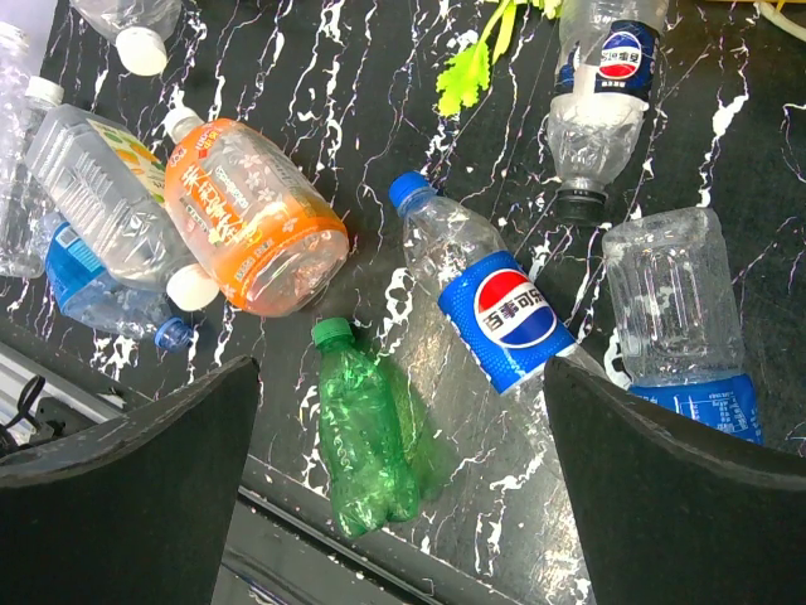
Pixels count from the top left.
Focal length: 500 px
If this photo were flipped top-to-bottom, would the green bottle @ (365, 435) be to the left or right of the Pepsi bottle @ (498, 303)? Left
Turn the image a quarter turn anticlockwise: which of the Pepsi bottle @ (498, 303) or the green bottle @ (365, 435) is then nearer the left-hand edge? The Pepsi bottle
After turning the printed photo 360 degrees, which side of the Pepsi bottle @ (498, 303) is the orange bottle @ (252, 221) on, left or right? Left
